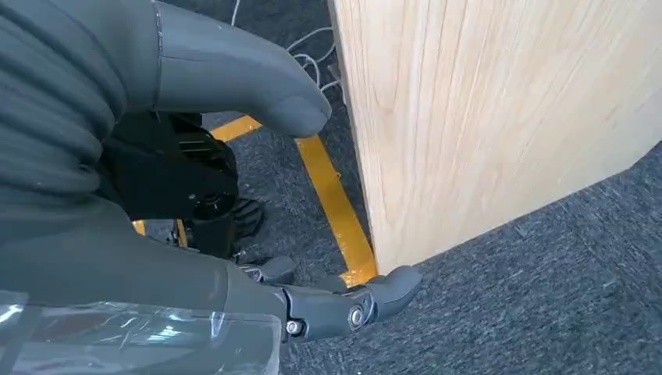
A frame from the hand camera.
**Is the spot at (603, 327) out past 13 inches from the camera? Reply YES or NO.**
YES.

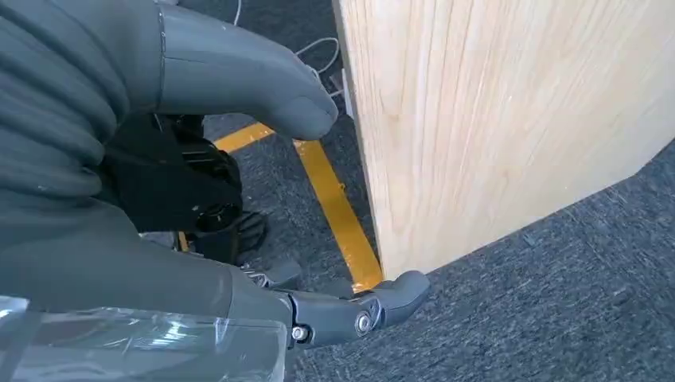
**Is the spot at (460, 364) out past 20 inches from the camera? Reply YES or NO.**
YES.

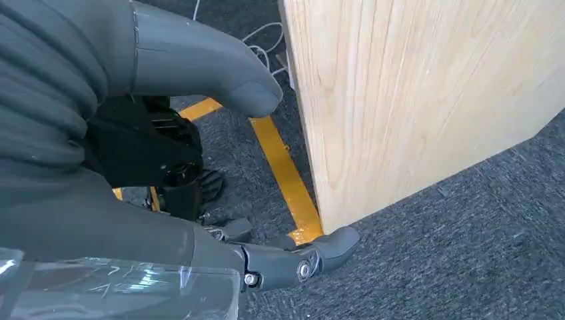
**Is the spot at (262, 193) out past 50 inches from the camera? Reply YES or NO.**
NO.

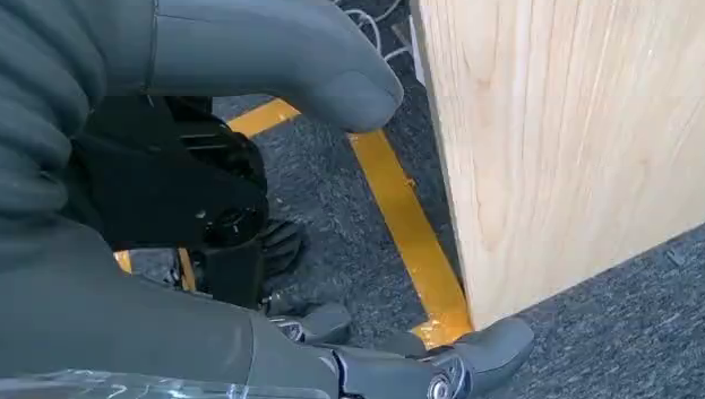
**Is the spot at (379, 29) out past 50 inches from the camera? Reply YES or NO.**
NO.

